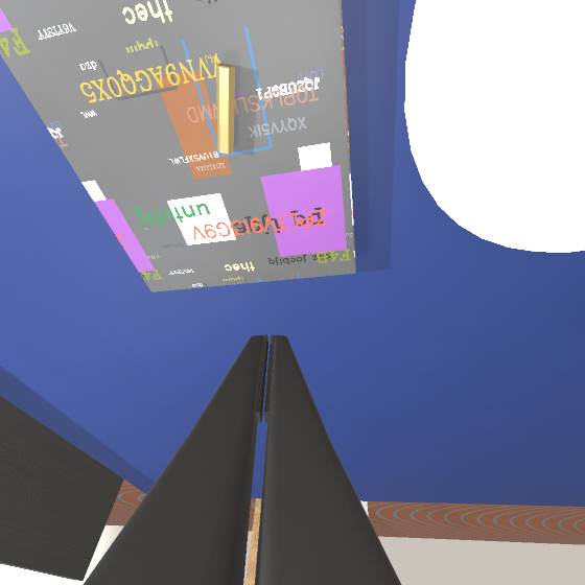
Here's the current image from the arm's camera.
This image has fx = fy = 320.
Query: how far is the book in front of gripper along the direction its pointing
Result: 0.125 m.
Query: how far is the driver bit in front of gripper along the direction its pointing
Result: 0.114 m.
Query: how far is pixel column 444, row 88 in front of gripper along the direction its pointing
Result: 0.122 m.
Query: how far is pixel column 262, row 25 in front of gripper along the direction its pointing
Result: 0.121 m.
Query: how far is pixel column 169, row 363 in front of gripper along the direction its pointing
Result: 0.148 m.
Query: What is the lateral distance, with direction, from the gripper tips to the book?
Result: Left: 0.067 m.
Query: Test item: indicate whether pixel column 169, row 363 is located left or right of the gripper.
Result: Left.
